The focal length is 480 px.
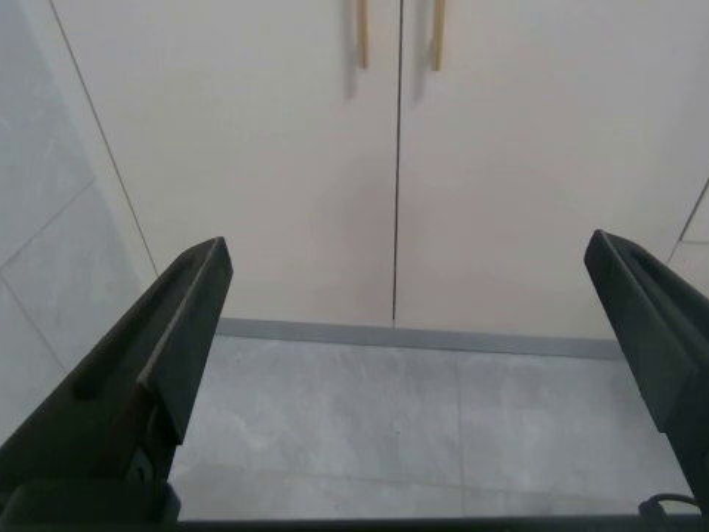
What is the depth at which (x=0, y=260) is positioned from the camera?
540 millimetres

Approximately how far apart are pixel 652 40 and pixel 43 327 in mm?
797

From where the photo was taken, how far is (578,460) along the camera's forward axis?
31.34 inches

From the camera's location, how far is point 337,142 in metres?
0.64

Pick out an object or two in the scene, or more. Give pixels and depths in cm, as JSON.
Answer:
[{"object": "double doors", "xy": [399, 163], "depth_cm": 65.4}]

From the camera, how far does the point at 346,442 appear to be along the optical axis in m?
0.84

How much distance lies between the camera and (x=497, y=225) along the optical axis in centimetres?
70.6

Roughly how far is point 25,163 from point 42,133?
0.05m

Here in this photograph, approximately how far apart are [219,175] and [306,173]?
124 mm

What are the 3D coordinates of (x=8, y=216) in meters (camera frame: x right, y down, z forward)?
(-0.385, -0.055, 0.549)

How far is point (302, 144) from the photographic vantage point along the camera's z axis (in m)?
0.65

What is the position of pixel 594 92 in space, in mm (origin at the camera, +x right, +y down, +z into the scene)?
(289, -208, 562)

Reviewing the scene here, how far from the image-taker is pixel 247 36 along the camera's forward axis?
560 mm

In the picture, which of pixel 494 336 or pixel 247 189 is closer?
pixel 247 189

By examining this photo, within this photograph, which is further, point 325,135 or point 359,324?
point 359,324

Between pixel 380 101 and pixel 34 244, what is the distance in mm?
453

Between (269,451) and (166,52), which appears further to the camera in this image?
(269,451)

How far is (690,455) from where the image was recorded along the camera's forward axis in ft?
0.27
